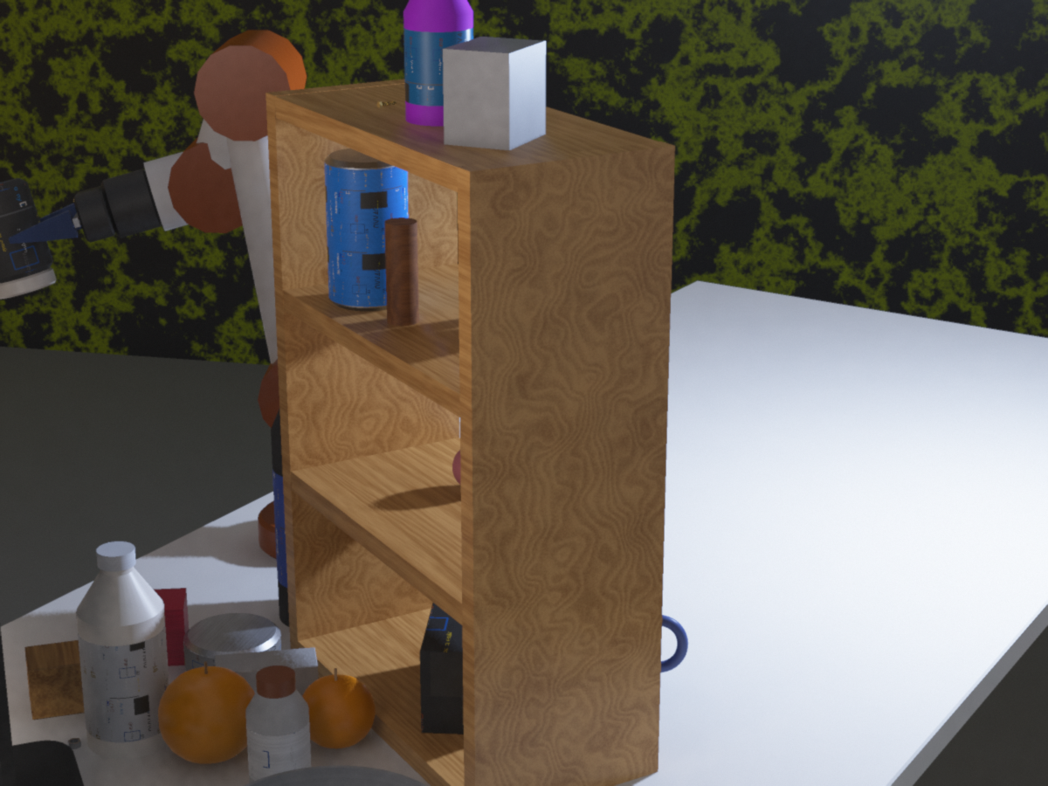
the can at (360, 226) camera depth: 4.9 feet
foreground pick, the bottle at (277, 725) vs the jar at (21, 258): the bottle
sensor-to-pixel (453, 254) distance: 5.5 feet
